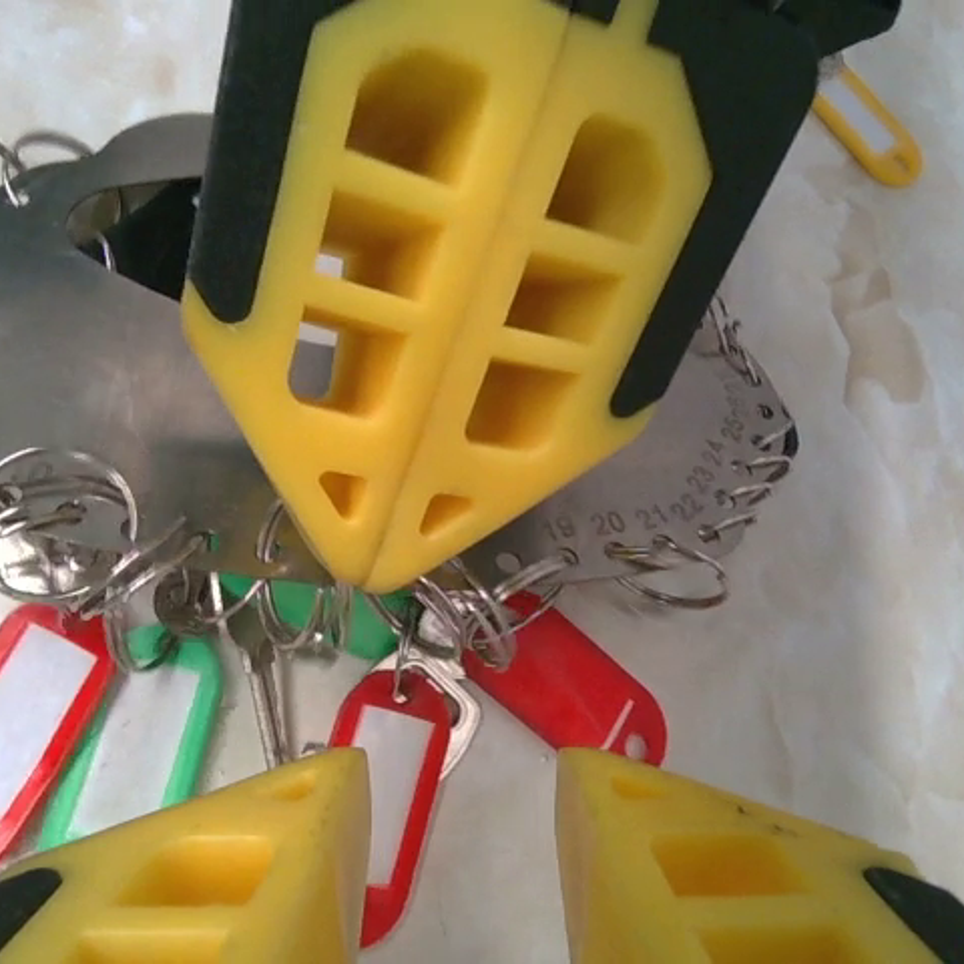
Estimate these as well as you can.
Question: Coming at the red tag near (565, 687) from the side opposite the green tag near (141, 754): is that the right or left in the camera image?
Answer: right

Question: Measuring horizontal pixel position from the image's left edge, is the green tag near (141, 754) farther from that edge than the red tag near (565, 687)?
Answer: no

